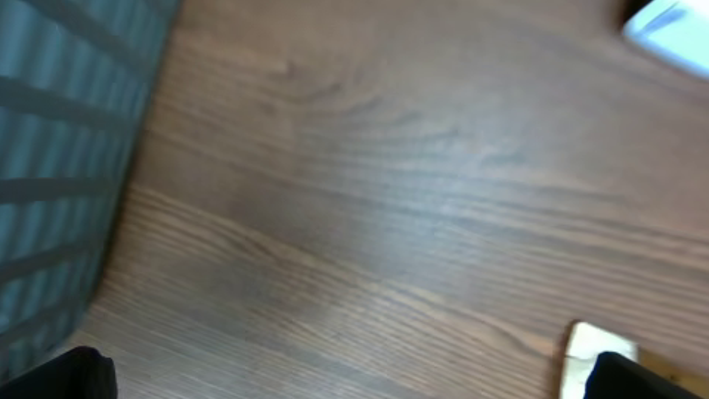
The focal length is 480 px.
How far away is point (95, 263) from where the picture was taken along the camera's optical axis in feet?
0.980

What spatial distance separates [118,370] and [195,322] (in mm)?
67

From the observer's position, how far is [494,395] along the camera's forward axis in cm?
36.2

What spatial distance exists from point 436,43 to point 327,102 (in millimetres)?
91

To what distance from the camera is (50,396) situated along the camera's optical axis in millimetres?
77

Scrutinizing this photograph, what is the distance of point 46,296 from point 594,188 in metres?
0.363

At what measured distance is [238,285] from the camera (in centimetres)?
35.0

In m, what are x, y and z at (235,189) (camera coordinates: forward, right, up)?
(0.348, -0.087, 0.007)

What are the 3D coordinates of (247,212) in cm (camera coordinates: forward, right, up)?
(34.9, -7.8, -0.9)

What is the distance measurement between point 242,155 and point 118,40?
0.124m

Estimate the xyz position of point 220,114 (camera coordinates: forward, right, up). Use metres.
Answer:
(0.346, -0.097, 0.061)

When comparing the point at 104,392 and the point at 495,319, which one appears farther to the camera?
the point at 495,319

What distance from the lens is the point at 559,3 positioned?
1.171 ft

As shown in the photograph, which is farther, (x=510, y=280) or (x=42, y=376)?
(x=510, y=280)

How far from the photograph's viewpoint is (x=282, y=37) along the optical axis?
1.141ft

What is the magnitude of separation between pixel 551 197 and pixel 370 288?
151 mm

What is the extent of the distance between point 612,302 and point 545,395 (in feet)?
0.284

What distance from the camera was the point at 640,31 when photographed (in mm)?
342

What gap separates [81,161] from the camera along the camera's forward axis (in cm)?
23.7

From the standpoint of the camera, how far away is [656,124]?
36.2 cm
